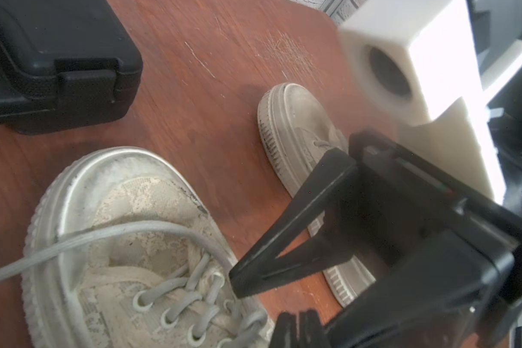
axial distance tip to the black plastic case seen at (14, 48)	9.5 centimeters.
